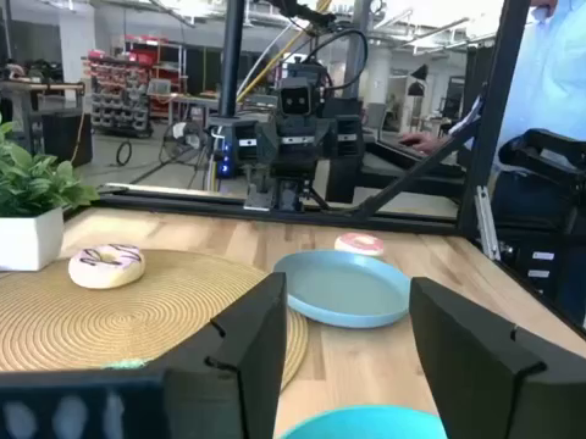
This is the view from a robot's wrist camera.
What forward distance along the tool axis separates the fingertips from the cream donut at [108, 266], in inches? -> 11.6
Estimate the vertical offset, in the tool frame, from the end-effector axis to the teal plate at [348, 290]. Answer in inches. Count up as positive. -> -7.7
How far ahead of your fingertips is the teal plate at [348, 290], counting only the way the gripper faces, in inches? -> 13.4
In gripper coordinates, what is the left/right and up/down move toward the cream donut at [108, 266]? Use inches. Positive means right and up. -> (-9.6, -5.5)
